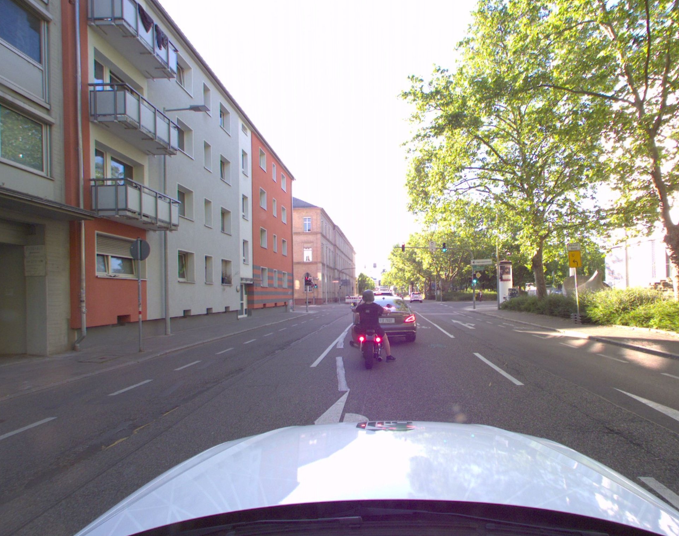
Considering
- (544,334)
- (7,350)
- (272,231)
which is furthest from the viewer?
(272,231)

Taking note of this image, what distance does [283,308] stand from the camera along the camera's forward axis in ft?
98.0

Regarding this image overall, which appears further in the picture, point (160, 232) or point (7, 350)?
point (160, 232)

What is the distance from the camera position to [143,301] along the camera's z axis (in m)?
13.0

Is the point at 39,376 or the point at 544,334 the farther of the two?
the point at 544,334

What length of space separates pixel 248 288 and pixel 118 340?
1129 cm

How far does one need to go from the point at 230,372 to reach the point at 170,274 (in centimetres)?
865

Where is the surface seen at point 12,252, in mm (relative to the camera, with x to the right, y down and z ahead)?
(-8523, -335, 10243)

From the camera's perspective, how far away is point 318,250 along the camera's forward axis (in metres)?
49.6

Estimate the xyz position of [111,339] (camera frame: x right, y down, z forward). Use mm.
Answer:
(-7125, 2281, 11724)

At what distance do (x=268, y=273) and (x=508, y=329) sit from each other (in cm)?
1755

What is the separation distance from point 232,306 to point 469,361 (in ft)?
50.7

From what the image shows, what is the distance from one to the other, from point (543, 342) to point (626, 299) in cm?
536

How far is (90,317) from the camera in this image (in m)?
10.8

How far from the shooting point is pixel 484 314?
2248cm

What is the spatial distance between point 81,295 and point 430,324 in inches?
492

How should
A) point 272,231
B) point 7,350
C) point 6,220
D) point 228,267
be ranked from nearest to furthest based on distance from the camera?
point 6,220, point 7,350, point 228,267, point 272,231

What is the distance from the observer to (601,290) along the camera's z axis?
51.1 feet

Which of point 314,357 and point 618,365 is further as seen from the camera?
point 314,357

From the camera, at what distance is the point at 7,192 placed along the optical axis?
26.5 ft

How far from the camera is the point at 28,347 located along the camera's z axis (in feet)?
32.5

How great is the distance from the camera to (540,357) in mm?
7304

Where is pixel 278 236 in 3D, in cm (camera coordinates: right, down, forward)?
(-470, -242, 2862)
